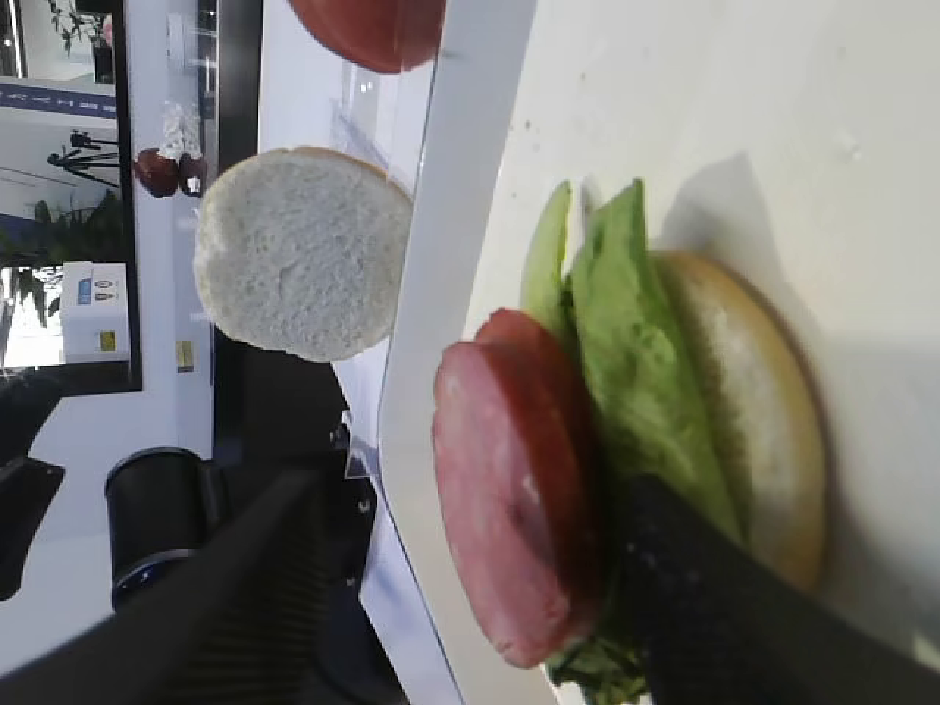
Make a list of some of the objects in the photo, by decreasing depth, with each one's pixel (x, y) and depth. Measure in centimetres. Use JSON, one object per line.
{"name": "black cylindrical cup", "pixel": [157, 520], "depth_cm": 43.8}
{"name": "bread bun slice", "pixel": [300, 251], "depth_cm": 27.1}
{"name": "red tomato", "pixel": [378, 35], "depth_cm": 23.1}
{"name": "green lettuce leaf", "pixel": [638, 373], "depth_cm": 13.0}
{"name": "white cutting board", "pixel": [795, 144], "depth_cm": 12.9}
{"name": "bread bun slice", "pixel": [768, 435], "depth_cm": 12.1}

